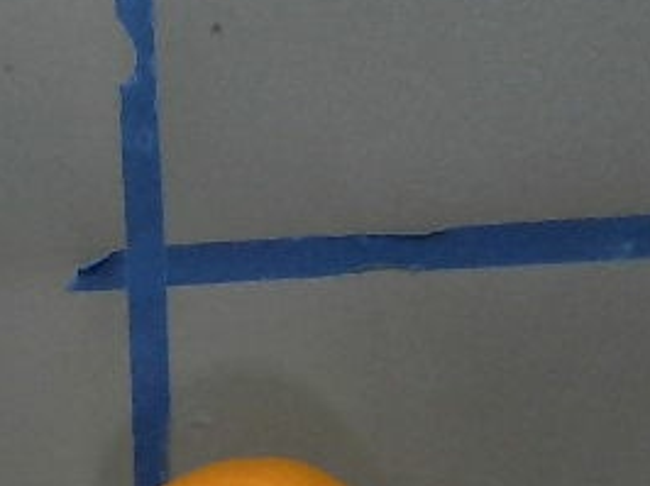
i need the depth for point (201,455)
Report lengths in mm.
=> 273 millimetres.
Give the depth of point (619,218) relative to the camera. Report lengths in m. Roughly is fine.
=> 0.26 metres.
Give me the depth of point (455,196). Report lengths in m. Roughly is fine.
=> 0.27 metres.
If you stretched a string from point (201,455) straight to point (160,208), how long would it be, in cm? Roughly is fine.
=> 6 centimetres.
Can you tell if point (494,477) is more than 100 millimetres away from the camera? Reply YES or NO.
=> YES.
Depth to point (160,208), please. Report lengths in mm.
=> 276 millimetres.
